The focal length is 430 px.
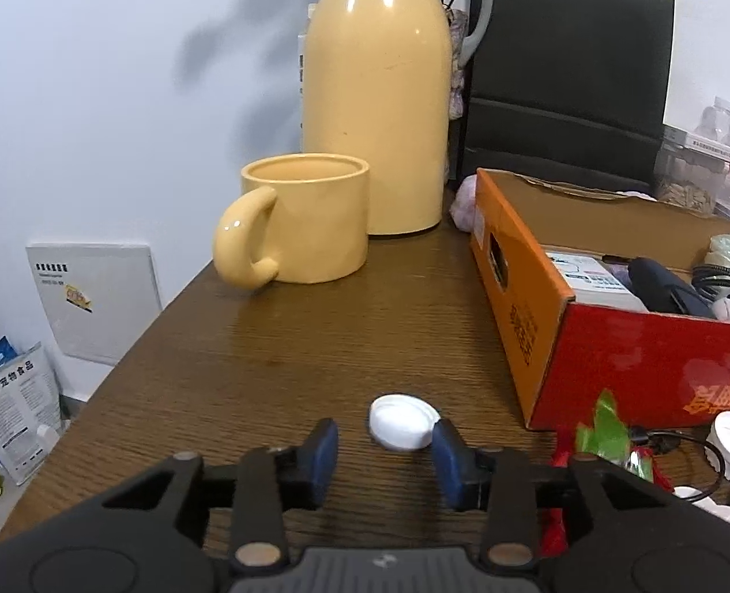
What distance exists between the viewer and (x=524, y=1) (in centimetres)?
39.7

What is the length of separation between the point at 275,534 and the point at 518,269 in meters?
0.19

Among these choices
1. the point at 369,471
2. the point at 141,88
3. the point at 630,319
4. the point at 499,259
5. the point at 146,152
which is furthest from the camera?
the point at 146,152

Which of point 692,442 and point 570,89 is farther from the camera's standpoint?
point 570,89

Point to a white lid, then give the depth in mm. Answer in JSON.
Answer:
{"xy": [403, 422], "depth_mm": 171}

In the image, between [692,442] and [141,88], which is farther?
[141,88]

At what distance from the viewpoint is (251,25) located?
0.55 metres

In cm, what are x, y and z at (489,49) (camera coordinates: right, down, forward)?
(14.3, -29.8, 43.5)

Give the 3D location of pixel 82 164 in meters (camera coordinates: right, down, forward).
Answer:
(-0.570, -0.276, 0.699)

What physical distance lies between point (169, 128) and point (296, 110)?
23.5cm

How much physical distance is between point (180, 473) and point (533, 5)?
555 mm

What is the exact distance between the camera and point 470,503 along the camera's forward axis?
96 mm

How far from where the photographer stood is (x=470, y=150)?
495 millimetres

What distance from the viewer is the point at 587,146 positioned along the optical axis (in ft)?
1.51

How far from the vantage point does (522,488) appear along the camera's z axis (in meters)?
0.08

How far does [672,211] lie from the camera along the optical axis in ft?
1.09

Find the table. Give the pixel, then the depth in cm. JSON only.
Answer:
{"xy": [270, 350], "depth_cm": 23.8}

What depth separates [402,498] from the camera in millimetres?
155

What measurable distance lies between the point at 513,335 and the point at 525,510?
15.9cm
